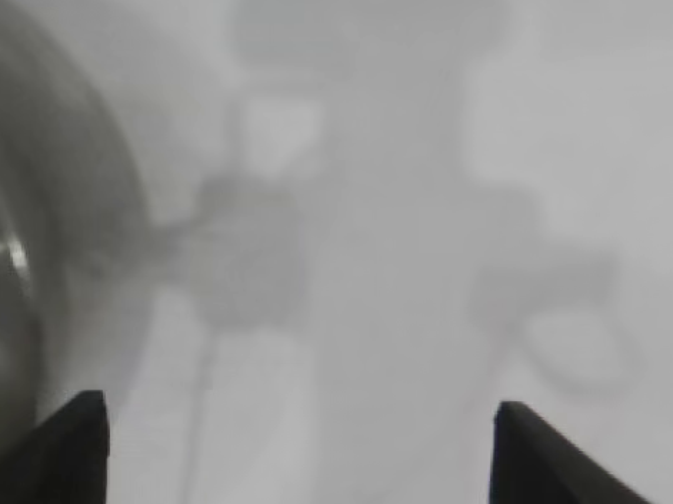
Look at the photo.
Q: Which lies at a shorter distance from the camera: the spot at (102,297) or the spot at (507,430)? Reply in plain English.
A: The spot at (507,430) is closer.
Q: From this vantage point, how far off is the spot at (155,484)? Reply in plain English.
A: It's about 31.2 centimeters away.
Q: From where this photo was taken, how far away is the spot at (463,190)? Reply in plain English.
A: Its depth is about 28.7 centimeters.
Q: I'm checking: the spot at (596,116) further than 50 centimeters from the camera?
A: no
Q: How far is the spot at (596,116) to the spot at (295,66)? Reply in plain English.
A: About 11.5 centimeters, straight-line.
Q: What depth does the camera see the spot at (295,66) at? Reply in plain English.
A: The depth is 28.0 centimeters.
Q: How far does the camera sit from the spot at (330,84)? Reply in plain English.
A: Depth: 28.1 centimeters.
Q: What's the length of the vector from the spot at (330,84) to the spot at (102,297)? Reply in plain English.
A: Roughly 12.6 centimeters.
